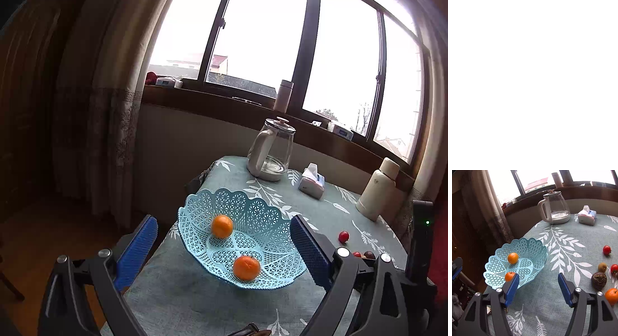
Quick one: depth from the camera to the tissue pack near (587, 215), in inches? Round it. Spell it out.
Twelve inches.

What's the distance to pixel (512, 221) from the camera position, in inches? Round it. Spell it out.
Thirty-seven inches.

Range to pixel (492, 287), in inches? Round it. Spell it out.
Six inches.

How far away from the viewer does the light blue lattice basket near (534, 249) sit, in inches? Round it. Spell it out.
Eleven inches.

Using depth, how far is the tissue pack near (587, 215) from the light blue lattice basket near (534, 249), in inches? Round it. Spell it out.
Thirteen inches.

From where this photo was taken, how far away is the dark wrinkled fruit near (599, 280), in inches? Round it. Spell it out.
Five inches.

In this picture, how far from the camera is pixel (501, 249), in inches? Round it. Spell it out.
Twelve inches.

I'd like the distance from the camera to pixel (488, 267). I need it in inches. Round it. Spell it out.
Nine inches.

